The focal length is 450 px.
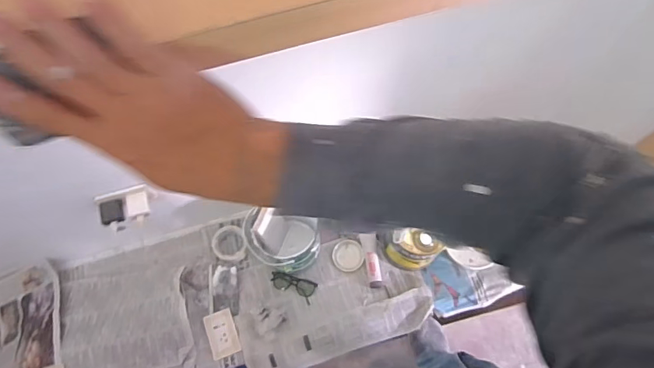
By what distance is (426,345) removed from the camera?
1.439m

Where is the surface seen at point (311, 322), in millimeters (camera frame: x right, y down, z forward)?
(-43, 391, 1266)

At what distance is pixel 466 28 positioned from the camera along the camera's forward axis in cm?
84.6

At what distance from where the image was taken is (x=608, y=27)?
0.995 metres

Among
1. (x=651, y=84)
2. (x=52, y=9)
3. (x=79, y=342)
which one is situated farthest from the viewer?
(x=79, y=342)

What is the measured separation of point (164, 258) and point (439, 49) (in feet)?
3.170

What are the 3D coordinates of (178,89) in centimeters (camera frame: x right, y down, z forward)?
(-9.4, -5.9, 28.5)

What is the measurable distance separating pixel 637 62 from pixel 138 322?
1.386m

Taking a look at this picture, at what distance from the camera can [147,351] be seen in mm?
1226

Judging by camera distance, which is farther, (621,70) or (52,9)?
(621,70)

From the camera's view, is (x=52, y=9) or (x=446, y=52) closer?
(x=52, y=9)

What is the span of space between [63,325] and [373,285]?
866 mm

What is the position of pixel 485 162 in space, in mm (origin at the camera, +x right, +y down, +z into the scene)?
(106, -14, 301)

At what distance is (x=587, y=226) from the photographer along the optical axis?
0.256 m

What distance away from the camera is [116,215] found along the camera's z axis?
109.4cm

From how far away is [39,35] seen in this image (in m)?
0.275

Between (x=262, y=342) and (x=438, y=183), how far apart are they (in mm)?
1101

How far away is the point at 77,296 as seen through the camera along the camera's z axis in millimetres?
1285

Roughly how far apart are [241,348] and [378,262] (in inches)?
17.95

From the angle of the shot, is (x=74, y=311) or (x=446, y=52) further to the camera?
(x=74, y=311)

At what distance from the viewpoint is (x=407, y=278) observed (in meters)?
1.315

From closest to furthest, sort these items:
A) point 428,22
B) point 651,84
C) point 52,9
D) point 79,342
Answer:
1. point 52,9
2. point 428,22
3. point 651,84
4. point 79,342

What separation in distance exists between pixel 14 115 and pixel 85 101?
52 mm
